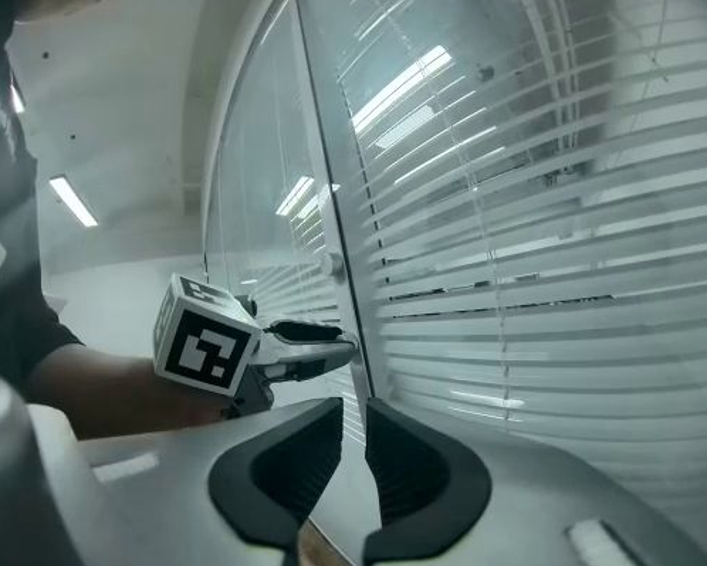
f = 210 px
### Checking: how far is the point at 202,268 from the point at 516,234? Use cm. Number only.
400.8

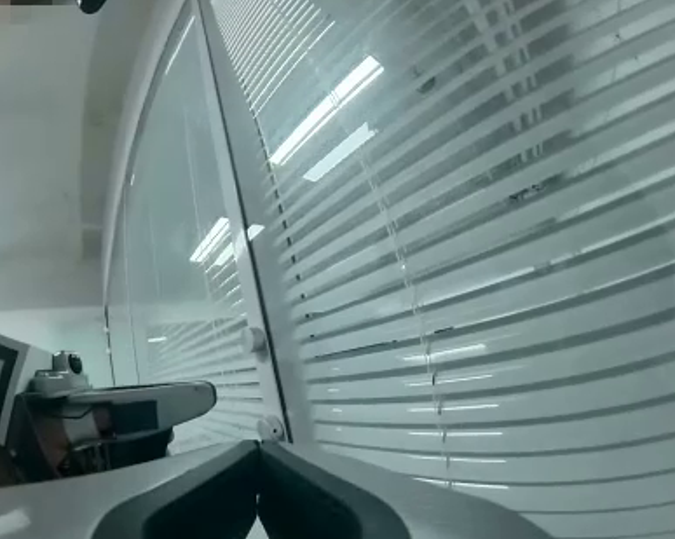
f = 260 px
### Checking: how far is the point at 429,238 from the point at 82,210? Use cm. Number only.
360.9

